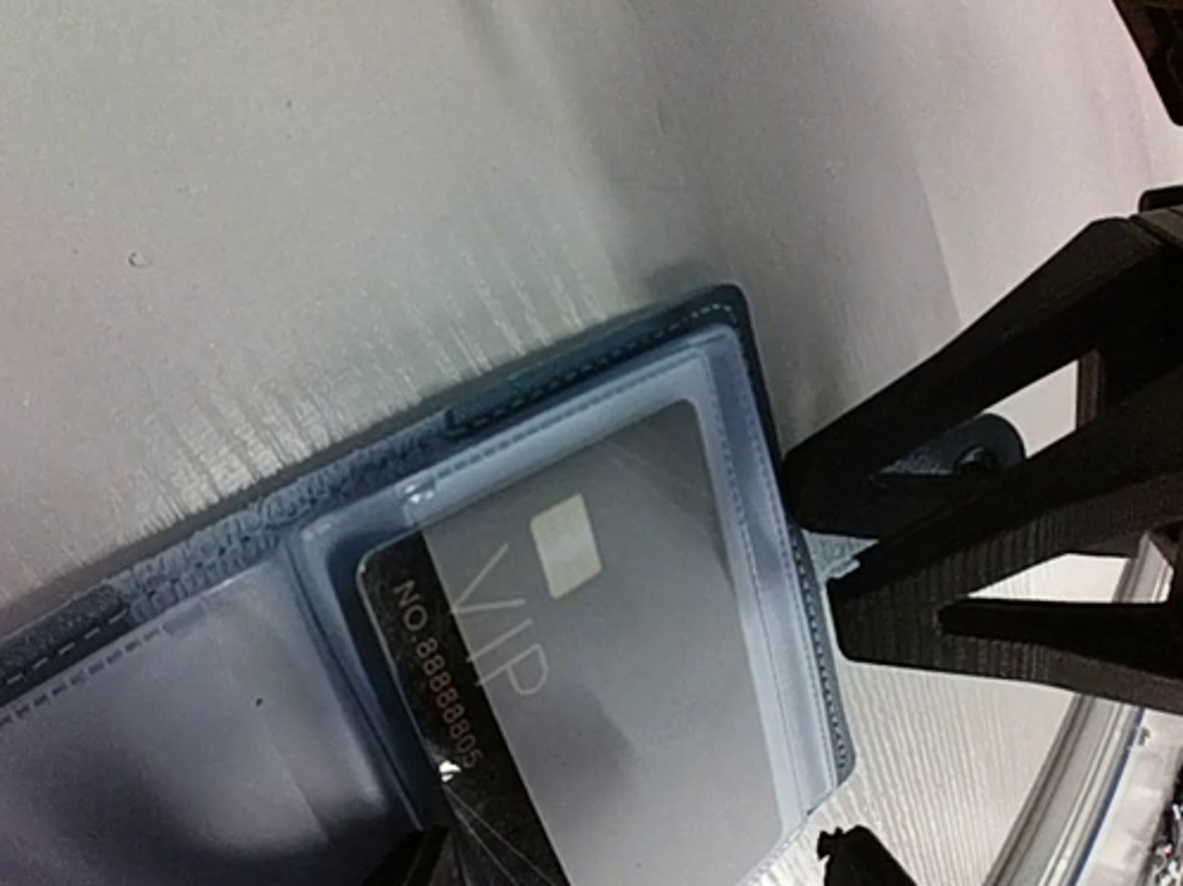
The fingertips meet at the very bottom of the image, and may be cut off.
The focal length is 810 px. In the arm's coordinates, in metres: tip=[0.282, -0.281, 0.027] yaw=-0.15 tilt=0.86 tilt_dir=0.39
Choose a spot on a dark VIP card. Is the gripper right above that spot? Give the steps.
Dark VIP card: at (590, 685)
Going straight down, the gripper lands at: (554, 831)
Offset right in the image ≈ 0.007 m
Offset up in the image ≈ 0.020 m
Image right, in the arm's axes = (cos(yaw), sin(yaw)) = (cos(-0.15), sin(-0.15)) = (0.989, -0.149)
Image up, in the arm's axes = (-sin(yaw), cos(yaw)) = (0.149, 0.989)
Move = offset right × image right + offset up × image up = 0.007 × (0.989, -0.149) + 0.020 × (0.149, 0.989) = (0.010, 0.019) m
Target = tip + move = (0.282, -0.281) + (0.010, 0.019) = (0.292, -0.262) m
Distance to move = √(0.010² + 0.019²) = 0.021 m
Lined up (within 0.02 m)? 0.021 ≥ 0.02, so no
